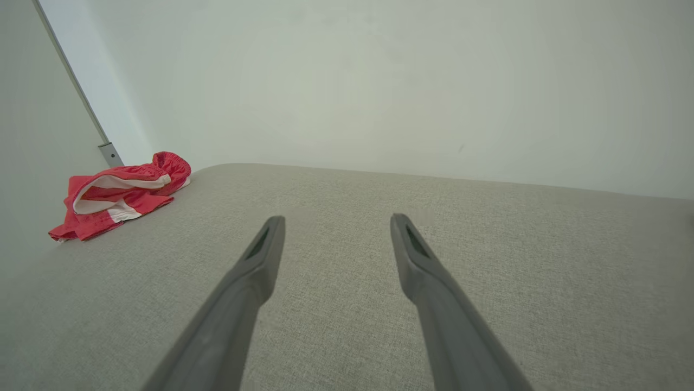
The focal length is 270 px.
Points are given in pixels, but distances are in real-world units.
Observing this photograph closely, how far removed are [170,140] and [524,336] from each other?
1.112 meters

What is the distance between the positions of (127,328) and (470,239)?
0.342 meters

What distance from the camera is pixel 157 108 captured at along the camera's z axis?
866mm

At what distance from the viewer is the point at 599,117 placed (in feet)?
1.340

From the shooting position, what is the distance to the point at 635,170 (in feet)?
1.369

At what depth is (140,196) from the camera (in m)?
0.436

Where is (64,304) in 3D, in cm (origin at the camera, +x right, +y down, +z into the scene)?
(-32.3, 10.3, 28.5)

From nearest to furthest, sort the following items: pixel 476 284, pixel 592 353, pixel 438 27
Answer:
pixel 592 353 → pixel 476 284 → pixel 438 27

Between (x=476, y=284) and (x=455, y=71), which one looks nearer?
(x=476, y=284)

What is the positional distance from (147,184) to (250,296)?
1.571 ft

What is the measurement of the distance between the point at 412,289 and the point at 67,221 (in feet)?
1.898

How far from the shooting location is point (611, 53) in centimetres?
36.6

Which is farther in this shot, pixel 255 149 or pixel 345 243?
pixel 255 149

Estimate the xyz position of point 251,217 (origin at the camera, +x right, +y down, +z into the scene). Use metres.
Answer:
(-0.129, 0.003, 0.356)

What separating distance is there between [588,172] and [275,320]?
0.558 meters

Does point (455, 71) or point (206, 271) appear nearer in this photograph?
point (206, 271)

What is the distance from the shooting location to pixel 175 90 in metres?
0.790

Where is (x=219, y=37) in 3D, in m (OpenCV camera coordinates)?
(-0.315, -0.437, 0.638)

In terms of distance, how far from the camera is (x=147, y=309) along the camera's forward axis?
254 millimetres

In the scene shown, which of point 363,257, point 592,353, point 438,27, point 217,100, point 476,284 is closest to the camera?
point 592,353

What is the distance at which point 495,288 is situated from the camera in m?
0.211

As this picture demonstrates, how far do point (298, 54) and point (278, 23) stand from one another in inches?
2.93

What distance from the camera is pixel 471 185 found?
36.6 centimetres
